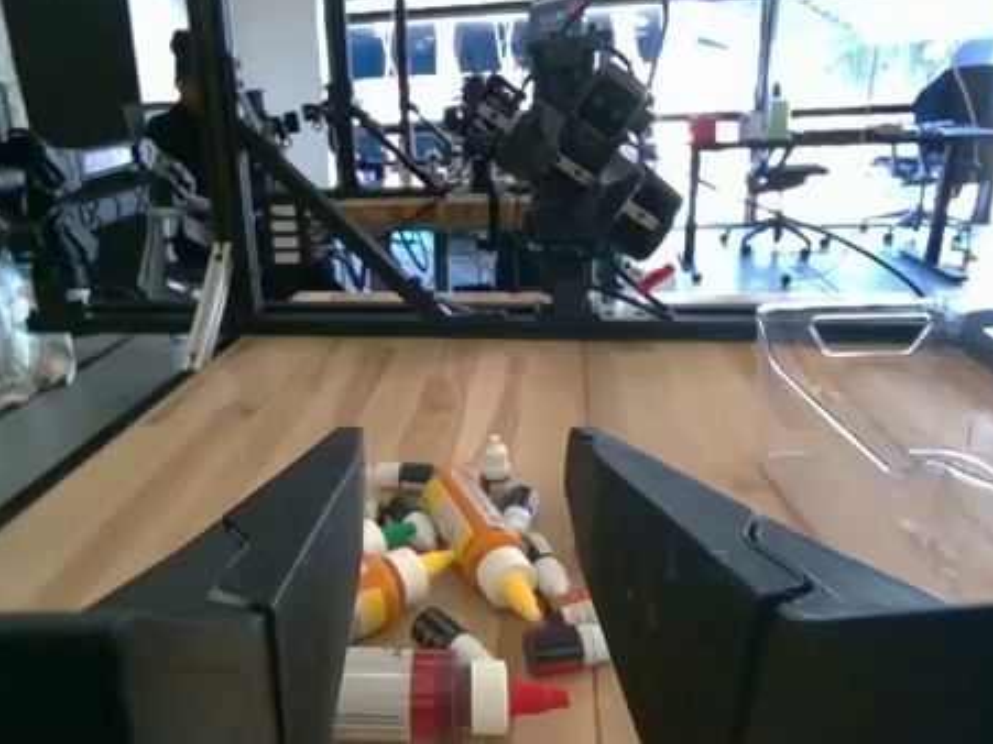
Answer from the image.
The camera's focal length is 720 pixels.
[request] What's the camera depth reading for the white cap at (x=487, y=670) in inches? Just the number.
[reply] 11
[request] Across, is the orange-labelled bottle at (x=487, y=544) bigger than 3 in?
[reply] No.
